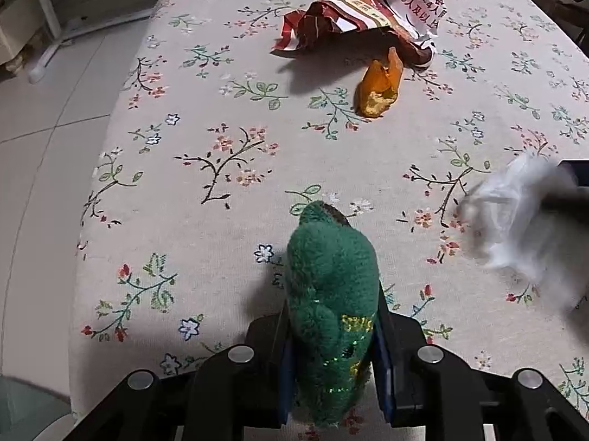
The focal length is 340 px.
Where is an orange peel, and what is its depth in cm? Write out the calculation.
Location: (378, 86)
Edges: (364, 74), (398, 93)
Size in pixels = √((398 − 364)² + (93 − 74)²) = 39 px
Physical size ≈ 2.3 cm
Distance from the camera = focal length × physical size ÷ size in pixels = 340 × 2.3 ÷ 39 = 20.1 cm
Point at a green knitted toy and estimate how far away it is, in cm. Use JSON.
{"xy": [332, 287], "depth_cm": 8.2}
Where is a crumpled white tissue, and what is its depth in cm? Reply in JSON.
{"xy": [511, 223], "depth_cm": 16.5}
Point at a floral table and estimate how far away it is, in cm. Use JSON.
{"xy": [223, 124], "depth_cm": 18.1}
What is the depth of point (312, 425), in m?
0.108
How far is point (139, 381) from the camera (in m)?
0.061
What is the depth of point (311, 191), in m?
0.164
